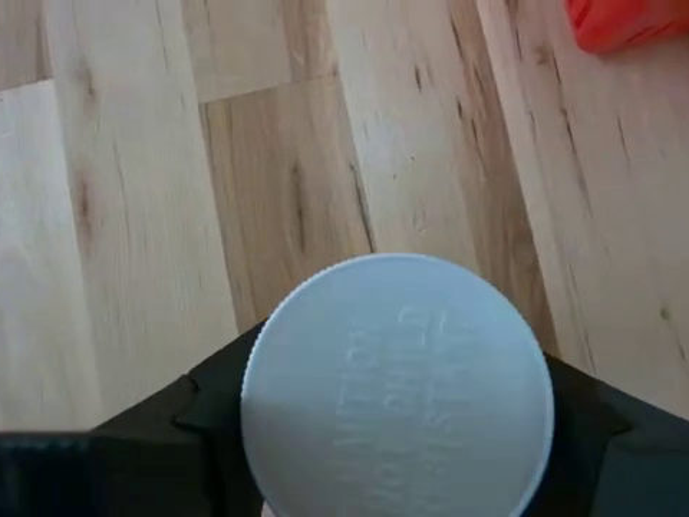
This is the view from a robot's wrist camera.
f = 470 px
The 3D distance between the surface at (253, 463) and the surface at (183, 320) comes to 77 mm.
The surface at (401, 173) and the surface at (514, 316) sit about 76 mm from each other.
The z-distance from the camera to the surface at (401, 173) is 135 mm.
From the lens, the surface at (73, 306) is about 137 mm away.
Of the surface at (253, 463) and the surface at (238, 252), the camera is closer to the surface at (253, 463).
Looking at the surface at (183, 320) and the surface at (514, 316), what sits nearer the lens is the surface at (514, 316).
